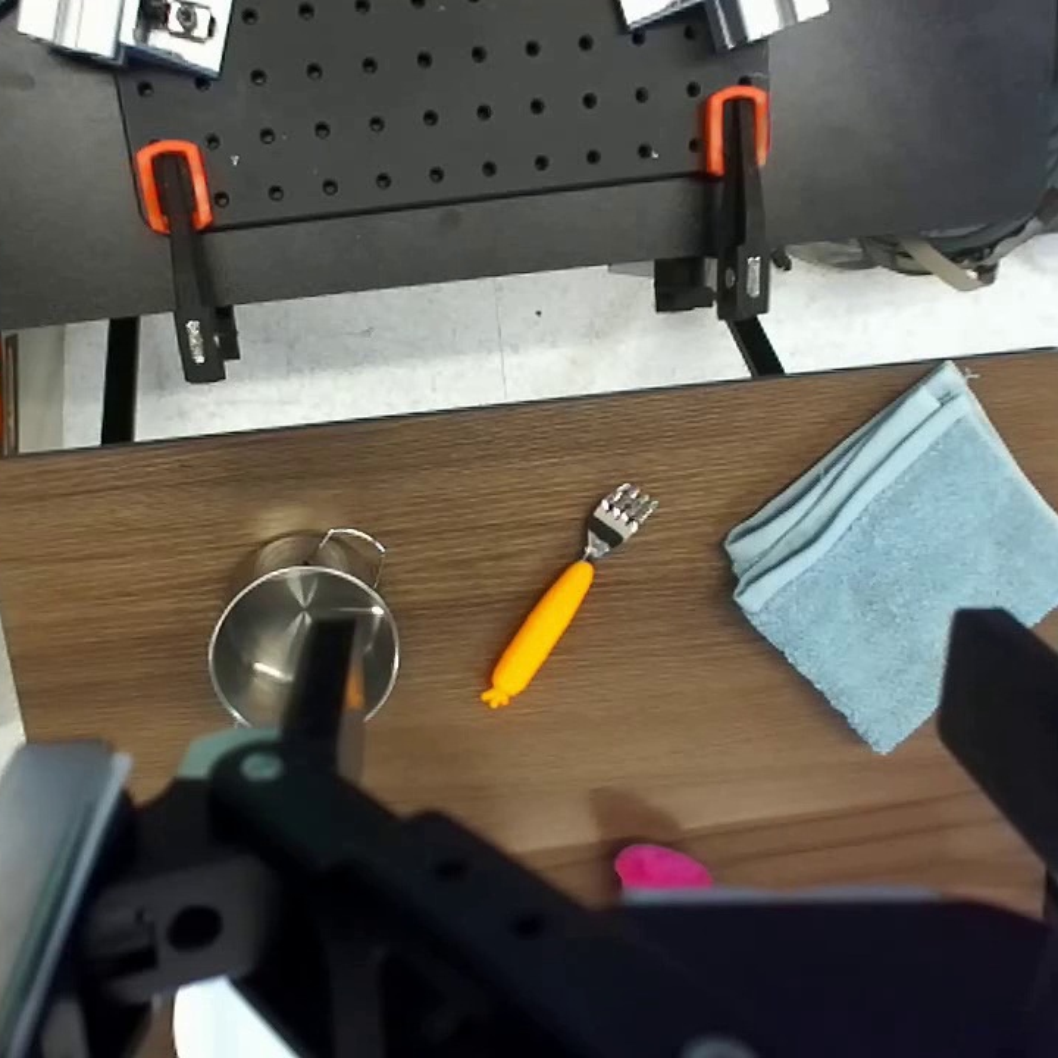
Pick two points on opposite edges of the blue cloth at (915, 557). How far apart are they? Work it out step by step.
Actual size ≈ 16.4 cm
Edge pixels: (786, 660), (1022, 472)
Size in the image = √((1022 - 786)² + (660 - 472)²) = 302 px
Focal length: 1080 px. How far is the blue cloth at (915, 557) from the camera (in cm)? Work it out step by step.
Distance = focal length × actual size / size in the image = 1080 × 16.4 / 302 = 58.6 cm
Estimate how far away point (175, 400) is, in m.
1.30
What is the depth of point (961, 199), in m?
0.56
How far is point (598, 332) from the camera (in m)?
1.34
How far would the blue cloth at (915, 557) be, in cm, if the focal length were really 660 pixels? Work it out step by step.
Distance = focal length × actual size / size in the image = 660 × 16.4 / 302 = 35.8 cm
